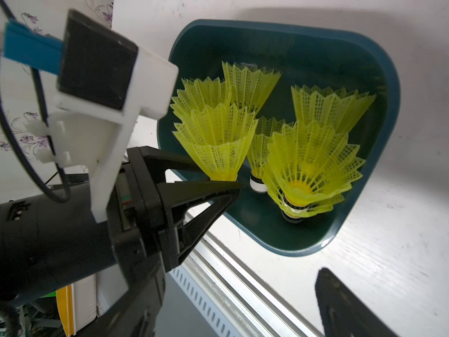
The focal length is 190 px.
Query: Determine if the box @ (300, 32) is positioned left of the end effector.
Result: Nope
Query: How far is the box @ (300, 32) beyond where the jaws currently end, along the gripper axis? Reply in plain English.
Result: The along-axis distance from the fingertips to the box @ (300, 32) works out to 10.6 cm.
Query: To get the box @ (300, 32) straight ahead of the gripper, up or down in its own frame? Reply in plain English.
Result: To aim directly at the box @ (300, 32), the end effector must shift, in its own frame, up.
